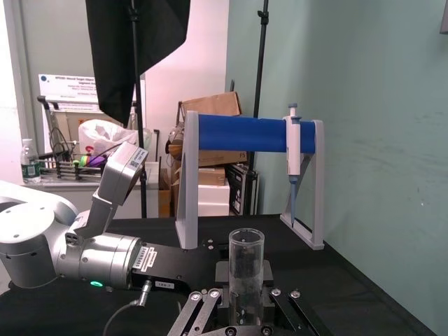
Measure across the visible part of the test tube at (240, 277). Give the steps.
True span ≈ 1.8 cm
Edge pixels: (229, 277), (262, 277)
Apparent span = 262 − 229 = 33 px
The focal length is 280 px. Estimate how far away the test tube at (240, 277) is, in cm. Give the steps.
Depth = focal length × true span / apparent span = 280 × 1.8 / 33 = 15.3 cm
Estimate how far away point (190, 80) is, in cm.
257.6
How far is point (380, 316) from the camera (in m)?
0.41
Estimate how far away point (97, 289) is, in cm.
43.8
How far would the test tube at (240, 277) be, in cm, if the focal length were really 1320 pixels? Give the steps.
Depth = focal length × true span / apparent span = 1320 × 1.8 / 33 = 72.0 cm
